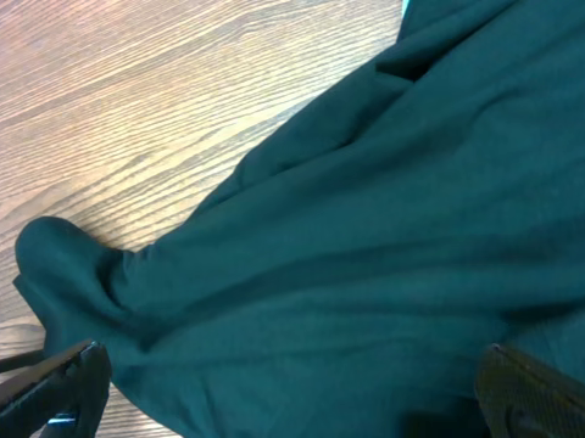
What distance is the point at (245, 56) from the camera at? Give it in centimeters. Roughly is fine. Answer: 35 cm
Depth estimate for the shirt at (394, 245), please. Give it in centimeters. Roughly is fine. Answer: 27 cm
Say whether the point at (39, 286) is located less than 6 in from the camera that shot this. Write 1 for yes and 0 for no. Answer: 0
